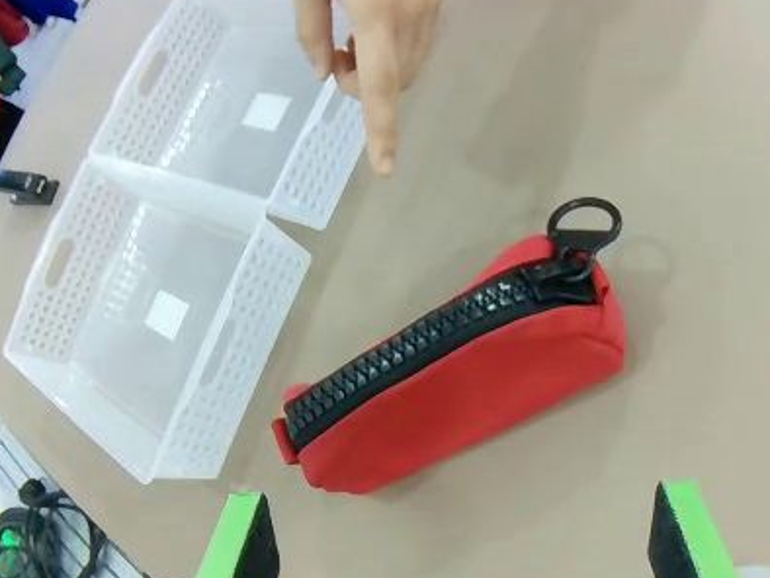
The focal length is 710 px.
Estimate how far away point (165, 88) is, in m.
0.68
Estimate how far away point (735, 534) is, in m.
0.35
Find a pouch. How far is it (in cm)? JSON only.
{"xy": [464, 360], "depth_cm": 36.1}
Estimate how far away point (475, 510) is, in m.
0.43
